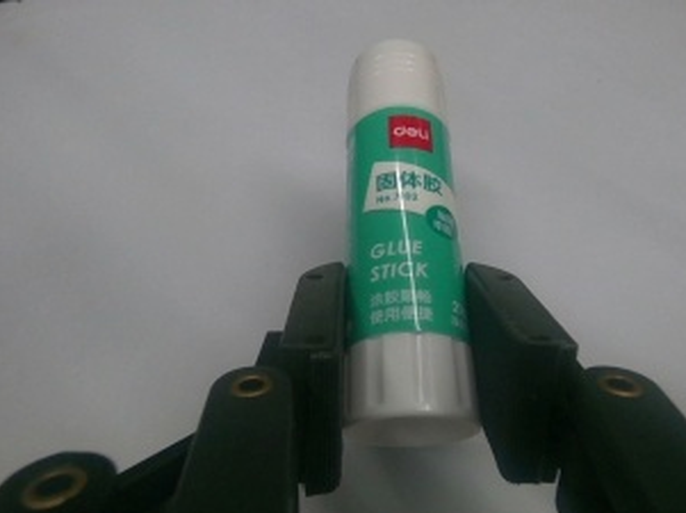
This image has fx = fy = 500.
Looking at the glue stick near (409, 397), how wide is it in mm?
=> 18 millimetres
